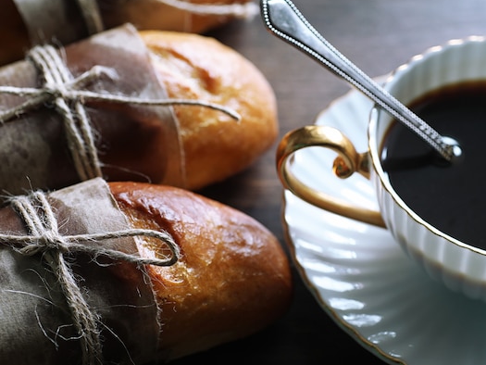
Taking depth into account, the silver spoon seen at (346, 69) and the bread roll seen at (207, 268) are 83 mm apart.
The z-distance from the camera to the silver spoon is 408 mm.
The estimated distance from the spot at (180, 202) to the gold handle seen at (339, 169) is 57 mm.
